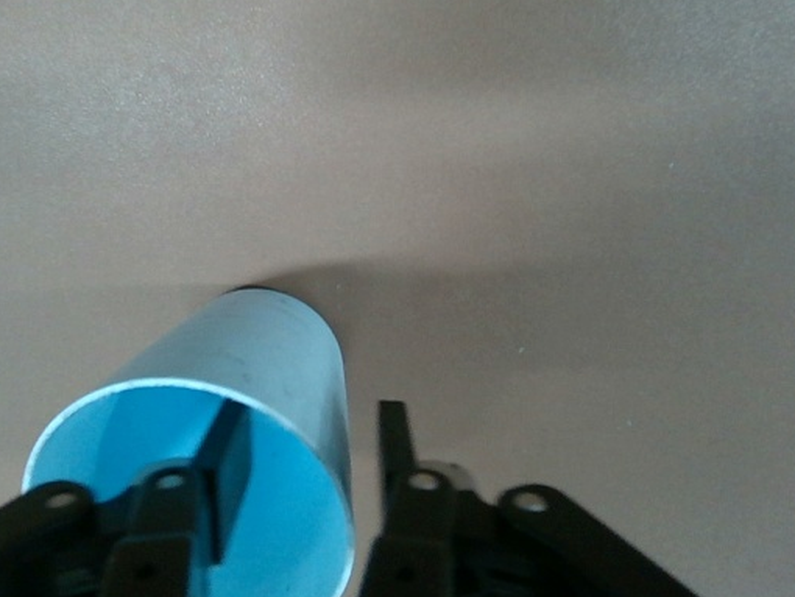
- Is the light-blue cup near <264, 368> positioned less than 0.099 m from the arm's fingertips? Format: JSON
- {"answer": true}
